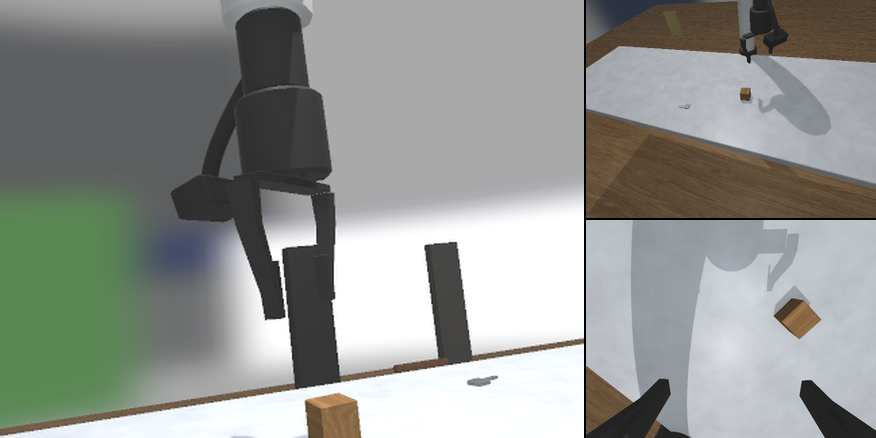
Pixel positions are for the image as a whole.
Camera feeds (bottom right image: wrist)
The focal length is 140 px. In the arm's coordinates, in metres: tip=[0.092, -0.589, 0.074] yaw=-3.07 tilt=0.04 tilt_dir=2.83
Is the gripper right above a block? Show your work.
Block: pixel (797, 317)
Where the gripper would land: (731, 330)
Gap right in the picture ~ 0.079 m
Gap up in the picture ~ 0.027 m
Picture right, in the arm's axes = (cos(yaw), sin(yaw)) = (cos(-3.07), sin(-3.07)) = (-0.997, -0.072)
Picture up, in the arm's axes = (-sin(yaw), cos(yaw)) = (0.072, -0.997)
Move = gap right * picture right + gap up * picture up = 0.079 * (-0.997, -0.072) + 0.027 * (0.072, -0.997) = (-0.077, -0.033) m
Goal = tip + move = (0.092, -0.589) + (-0.077, -0.033) = (0.015, -0.622) m
Distance to move = sqrt((-0.077)**2 + (-0.033)**2) = 0.084 m
Lined up (within 0.02 m)? 0.084 >= 0.02, so no
